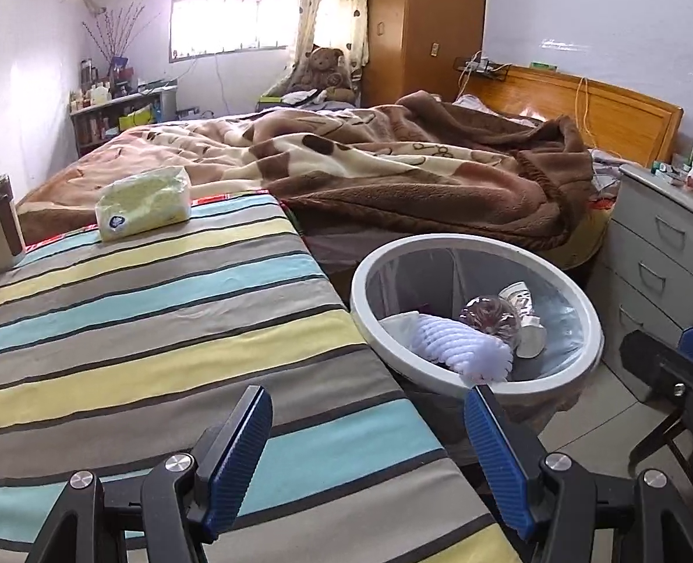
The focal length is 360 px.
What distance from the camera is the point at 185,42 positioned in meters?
2.055

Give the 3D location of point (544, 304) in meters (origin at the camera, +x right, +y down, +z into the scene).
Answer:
(0.223, 0.025, 0.362)

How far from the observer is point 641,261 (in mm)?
722

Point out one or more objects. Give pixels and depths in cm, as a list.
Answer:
- striped tabletop (102, 348): 25.4 cm

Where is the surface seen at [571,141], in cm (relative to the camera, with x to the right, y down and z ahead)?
(62.3, -40.4, 80.7)

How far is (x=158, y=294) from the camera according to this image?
1.049 ft

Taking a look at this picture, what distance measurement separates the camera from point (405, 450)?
7.62 inches

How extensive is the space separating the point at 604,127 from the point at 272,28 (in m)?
2.363

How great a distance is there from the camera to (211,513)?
2.41 inches

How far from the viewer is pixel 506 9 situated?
5.004 ft

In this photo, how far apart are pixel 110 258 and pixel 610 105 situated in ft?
5.297

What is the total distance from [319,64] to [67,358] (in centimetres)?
264.4

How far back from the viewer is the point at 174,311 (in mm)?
297

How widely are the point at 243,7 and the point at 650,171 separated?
275.0cm

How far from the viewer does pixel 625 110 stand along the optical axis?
3.076 feet

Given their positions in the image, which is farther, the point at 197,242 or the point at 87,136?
the point at 87,136

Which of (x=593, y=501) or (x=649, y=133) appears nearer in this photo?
(x=593, y=501)

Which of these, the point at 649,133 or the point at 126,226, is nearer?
the point at 126,226
